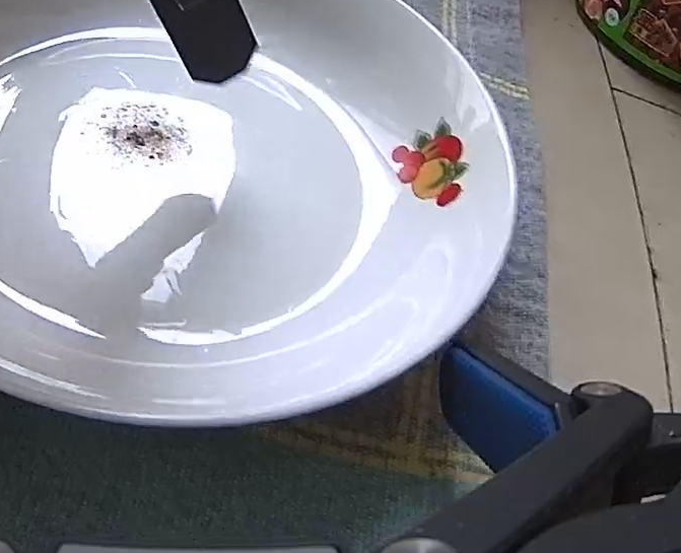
When the surface at column 232, row 148 and the surface at column 199, row 332 are compared by distance to the camera, the closer is the surface at column 199, row 332.
The Euclidean distance from the surface at column 332, row 392 to the surface at column 37, row 464 measures 0.07 metres.
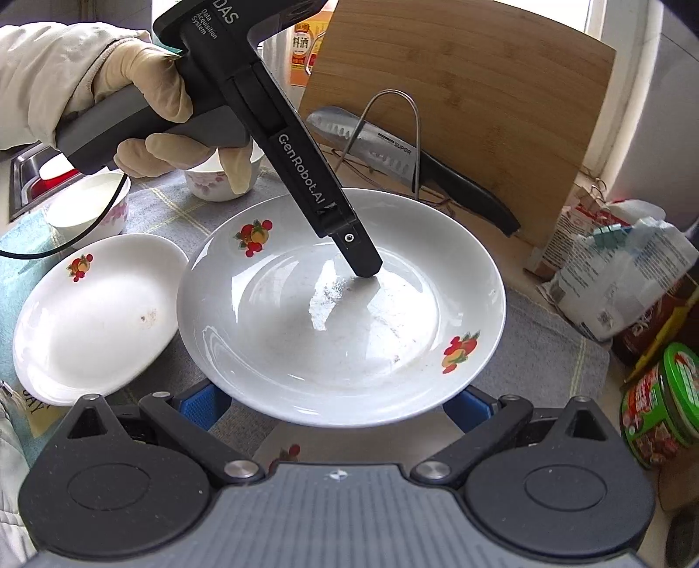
When the surface at column 370, row 45 and the surface at column 561, row 97 are compared by distance to the camera, the closer is the surface at column 561, row 97.
The Euclidean distance from the surface at column 370, row 45 to the surface at column 390, row 104 measures 0.09 metres.
